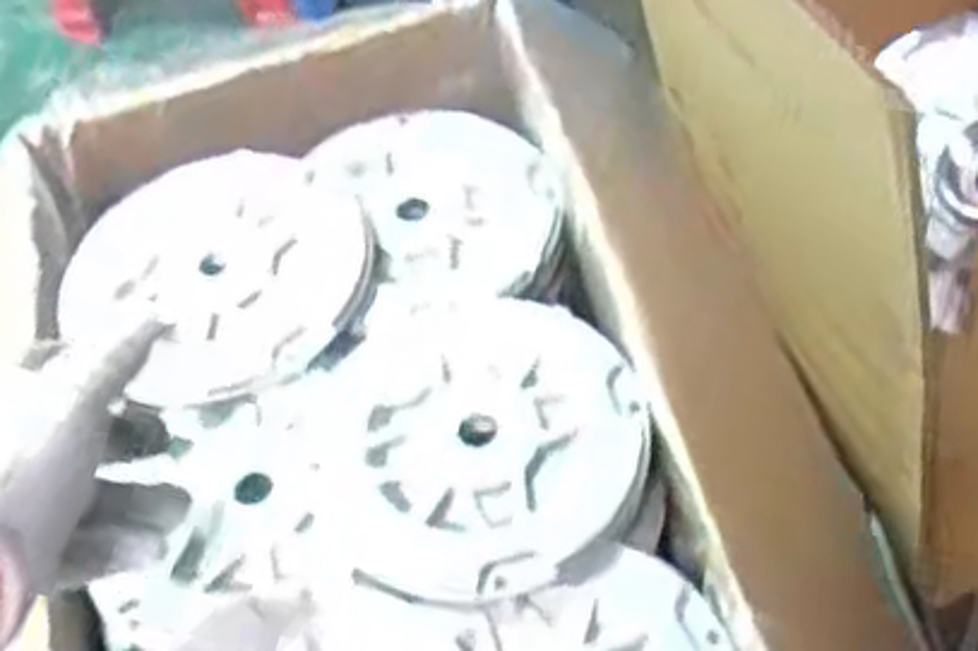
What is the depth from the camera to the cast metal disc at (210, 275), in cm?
65.1
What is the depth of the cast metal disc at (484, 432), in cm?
59.4
